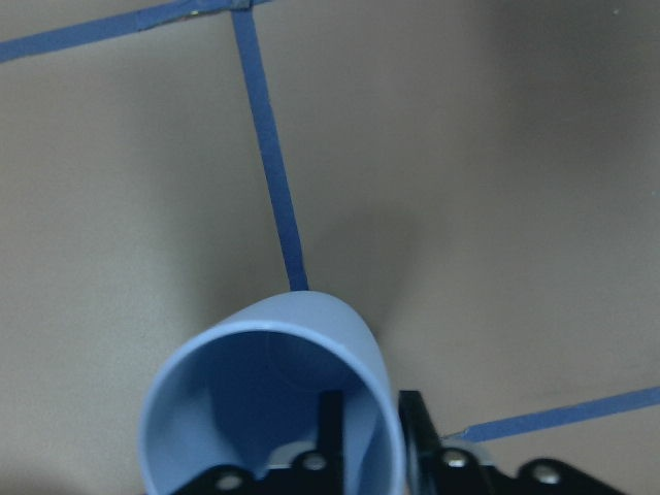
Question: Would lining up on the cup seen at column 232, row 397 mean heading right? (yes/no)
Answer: No.

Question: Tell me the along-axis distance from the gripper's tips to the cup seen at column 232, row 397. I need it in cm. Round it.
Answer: 3

